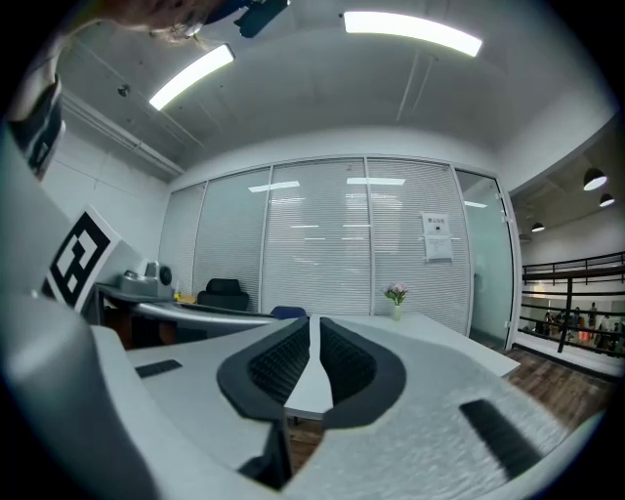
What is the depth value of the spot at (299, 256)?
56.3 in
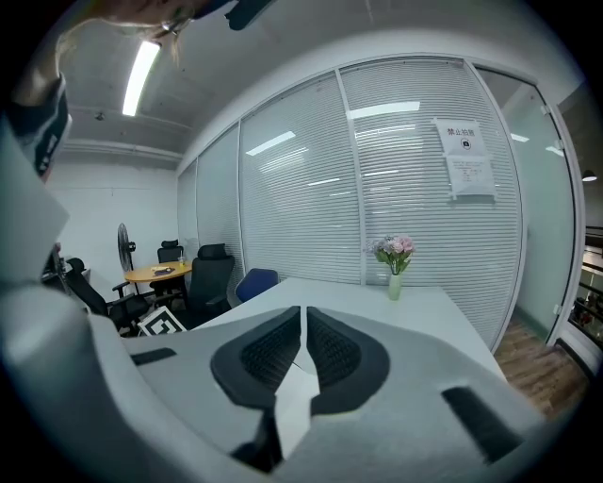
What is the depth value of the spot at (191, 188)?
74.5 in
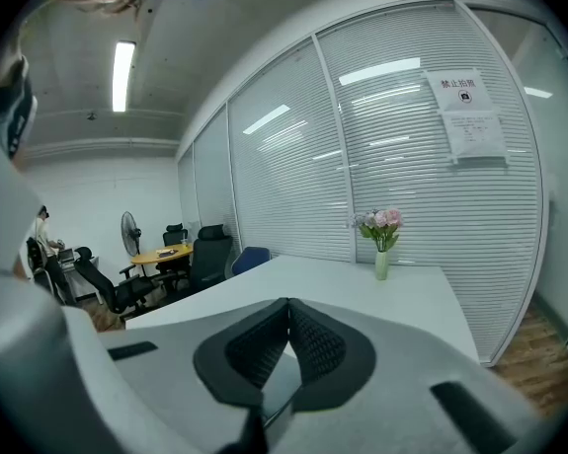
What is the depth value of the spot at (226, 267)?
57.3 in
